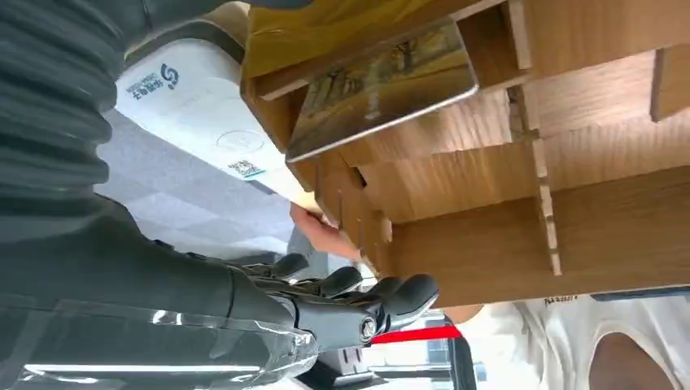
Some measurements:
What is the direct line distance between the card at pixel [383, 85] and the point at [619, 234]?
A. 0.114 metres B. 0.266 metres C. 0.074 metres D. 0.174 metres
D
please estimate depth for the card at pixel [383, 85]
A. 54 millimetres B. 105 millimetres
B
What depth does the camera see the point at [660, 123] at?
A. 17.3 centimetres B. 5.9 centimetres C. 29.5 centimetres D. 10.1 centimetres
A
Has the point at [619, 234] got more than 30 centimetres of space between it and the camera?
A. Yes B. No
B
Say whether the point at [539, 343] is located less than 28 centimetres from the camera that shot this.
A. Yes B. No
B
